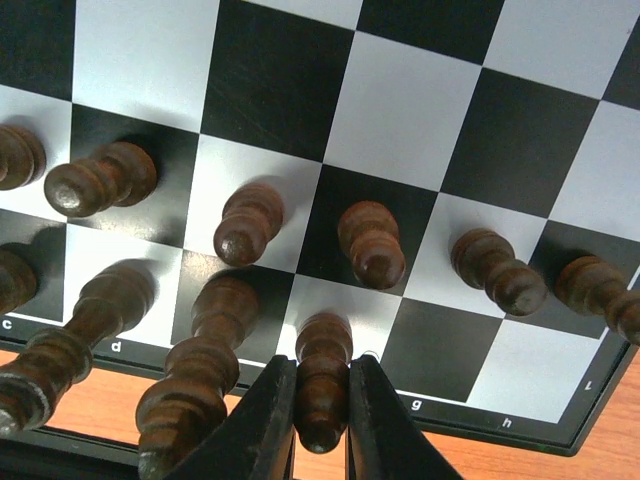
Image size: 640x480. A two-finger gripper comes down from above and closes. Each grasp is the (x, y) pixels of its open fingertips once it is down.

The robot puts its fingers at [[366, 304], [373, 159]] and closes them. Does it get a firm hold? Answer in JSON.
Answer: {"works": true}

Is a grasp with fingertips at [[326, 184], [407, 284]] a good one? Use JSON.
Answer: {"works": true}

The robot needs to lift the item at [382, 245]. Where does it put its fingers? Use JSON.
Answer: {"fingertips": [[303, 262], [437, 207]]}

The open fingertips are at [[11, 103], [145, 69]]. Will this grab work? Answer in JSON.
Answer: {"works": false, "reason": "misses"}

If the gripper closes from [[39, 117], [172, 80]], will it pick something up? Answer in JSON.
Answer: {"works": false, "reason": "slips"}

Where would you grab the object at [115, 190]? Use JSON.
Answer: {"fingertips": [[84, 111], [161, 233]]}

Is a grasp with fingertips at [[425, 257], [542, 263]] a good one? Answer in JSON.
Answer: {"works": true}

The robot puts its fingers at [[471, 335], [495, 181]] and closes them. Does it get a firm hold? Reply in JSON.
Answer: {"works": true}

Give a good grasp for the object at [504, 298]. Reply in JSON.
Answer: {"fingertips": [[432, 309], [538, 212]]}

